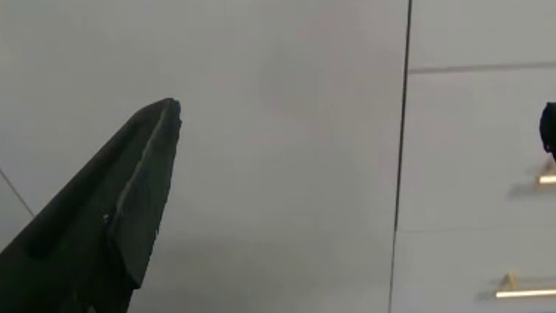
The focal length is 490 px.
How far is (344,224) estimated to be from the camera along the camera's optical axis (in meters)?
0.526

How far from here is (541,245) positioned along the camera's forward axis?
1.781ft

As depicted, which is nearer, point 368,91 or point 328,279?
point 368,91

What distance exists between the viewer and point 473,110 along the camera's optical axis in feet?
1.334

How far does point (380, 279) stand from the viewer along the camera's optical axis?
603mm

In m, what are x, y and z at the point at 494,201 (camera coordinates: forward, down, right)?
(0.488, 0.047, 0.226)

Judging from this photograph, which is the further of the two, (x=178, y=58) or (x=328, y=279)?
(x=328, y=279)

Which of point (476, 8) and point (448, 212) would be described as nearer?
point (476, 8)

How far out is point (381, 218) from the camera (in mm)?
516

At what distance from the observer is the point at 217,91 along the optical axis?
1.337 ft

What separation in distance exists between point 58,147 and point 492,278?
51.2 cm

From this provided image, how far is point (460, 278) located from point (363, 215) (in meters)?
0.183

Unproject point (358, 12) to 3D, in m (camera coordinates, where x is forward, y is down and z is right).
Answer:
(0.347, -0.106, 0.059)

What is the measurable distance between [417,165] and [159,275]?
35.7 centimetres

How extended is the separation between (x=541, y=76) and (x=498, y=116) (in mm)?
50

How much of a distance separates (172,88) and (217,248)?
0.759 feet

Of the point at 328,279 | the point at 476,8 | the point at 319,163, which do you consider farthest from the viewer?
the point at 328,279

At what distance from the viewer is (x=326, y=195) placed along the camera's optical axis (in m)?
0.493

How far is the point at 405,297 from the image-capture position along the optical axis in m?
0.633

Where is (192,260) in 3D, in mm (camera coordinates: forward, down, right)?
(597, 122, -99)

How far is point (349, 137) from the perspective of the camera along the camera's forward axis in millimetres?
434

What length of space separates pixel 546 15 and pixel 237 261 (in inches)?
16.60

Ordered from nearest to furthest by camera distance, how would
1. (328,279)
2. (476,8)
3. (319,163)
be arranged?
1. (476,8)
2. (319,163)
3. (328,279)
